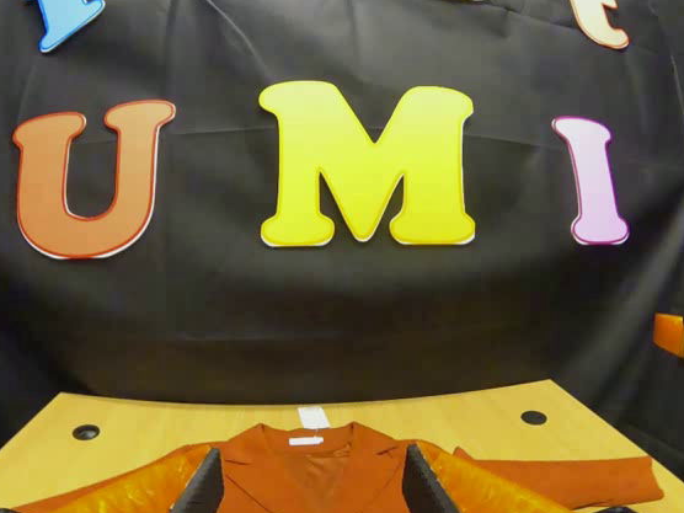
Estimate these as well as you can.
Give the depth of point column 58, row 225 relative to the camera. approx. 55.2cm
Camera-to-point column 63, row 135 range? approx. 54.5cm
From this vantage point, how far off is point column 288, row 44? approx. 58.8cm
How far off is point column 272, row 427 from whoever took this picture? approx. 59.5cm
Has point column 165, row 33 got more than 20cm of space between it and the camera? yes
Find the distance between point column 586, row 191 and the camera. approx. 63.6cm
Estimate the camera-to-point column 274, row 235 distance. approx. 59.9cm
